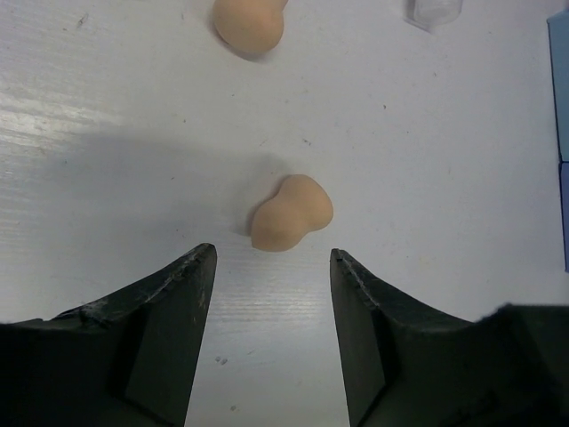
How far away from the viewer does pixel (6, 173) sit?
16 centimeters.
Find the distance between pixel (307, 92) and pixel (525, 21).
27 centimeters.
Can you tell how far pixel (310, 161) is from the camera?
25 centimeters.
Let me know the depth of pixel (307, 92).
24 centimeters.
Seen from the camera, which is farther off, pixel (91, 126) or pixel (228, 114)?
Pixel (228, 114).
